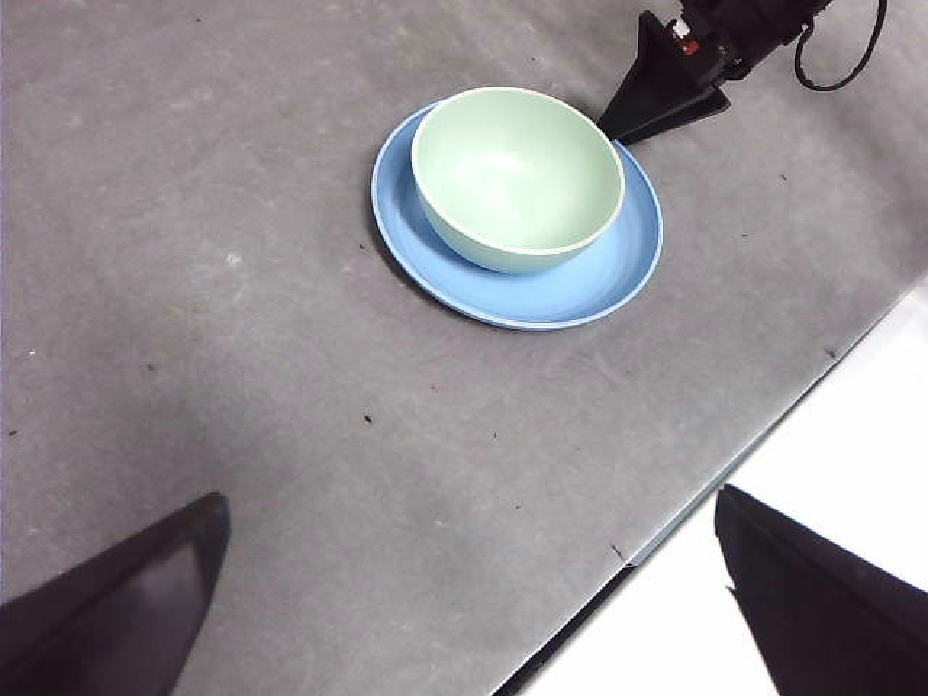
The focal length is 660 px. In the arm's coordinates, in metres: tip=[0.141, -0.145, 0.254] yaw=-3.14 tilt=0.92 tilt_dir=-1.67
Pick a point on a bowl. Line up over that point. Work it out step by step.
Bowl: pixel (516, 174)
Going straight down, the gripper lands at: (411, 663)
Gap right in the picture ≈ 0.060 m
Gap up in the picture ≈ 0.322 m
Picture right, in the arm's axes = (cos(yaw), sin(yaw)) = (cos(-3.14), sin(-3.14)) = (-1.000, -0.002)
Picture up, in the arm's axes = (-sin(yaw), cos(yaw)) = (0.002, -1.000)
Move = gap right × picture right + gap up × picture up = 0.060 × (-1.000, -0.002) + 0.322 × (0.002, -1.000) = (-0.059, -0.322) m
New position = tip + move = (0.141, -0.145) + (-0.059, -0.322) = (0.082, -0.467) m
Length of the move = √((-0.059)² + (-0.322)²) = 0.327 m
Lined up already (within 0.02 m)? 0.327 ≥ 0.02, so no
